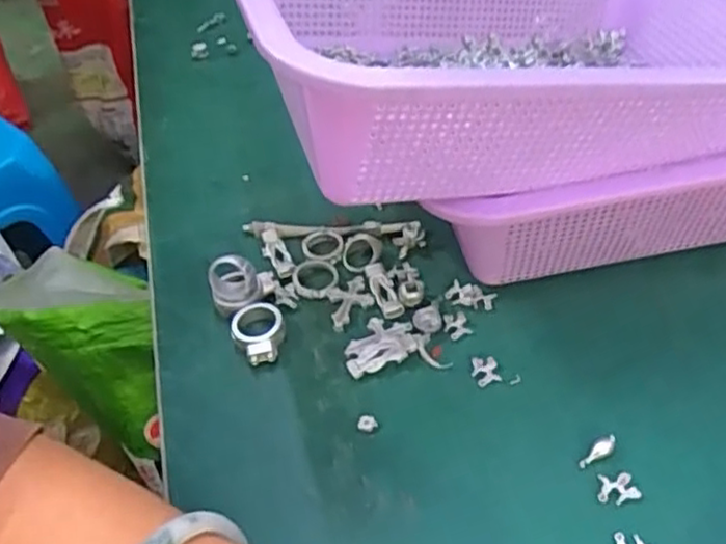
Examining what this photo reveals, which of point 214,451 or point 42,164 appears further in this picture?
point 42,164

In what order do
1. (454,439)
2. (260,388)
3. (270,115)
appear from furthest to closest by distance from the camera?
(270,115) → (260,388) → (454,439)

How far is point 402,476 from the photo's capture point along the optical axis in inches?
12.04

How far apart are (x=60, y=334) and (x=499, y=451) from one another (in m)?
0.35

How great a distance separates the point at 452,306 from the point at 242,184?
16.4cm

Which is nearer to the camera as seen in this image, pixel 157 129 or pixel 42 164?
pixel 157 129

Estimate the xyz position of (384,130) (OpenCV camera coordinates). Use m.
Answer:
(0.008, -0.049, 0.248)

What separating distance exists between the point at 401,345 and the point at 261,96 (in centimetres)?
26.1

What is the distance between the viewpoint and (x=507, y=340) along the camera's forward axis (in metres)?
0.35

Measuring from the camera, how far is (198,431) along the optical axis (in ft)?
1.10

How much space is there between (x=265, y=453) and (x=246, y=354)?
2.11 inches

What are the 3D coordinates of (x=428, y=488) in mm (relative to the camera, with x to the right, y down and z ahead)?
(28, 91, 301)

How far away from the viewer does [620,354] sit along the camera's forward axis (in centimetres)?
33.5

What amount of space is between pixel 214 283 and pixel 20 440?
12.9 centimetres

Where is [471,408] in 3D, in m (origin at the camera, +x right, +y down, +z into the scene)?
(0.049, 0.062, 0.325)

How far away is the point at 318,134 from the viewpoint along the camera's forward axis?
0.24 meters

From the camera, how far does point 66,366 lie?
0.54 metres

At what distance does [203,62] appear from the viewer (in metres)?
0.57

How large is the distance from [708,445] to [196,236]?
29.3 centimetres

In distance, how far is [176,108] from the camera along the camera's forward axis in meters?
0.52

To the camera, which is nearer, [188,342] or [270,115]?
[188,342]

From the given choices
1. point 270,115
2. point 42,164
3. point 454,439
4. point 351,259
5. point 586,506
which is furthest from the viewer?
point 42,164

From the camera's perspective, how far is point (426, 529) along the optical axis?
0.29m
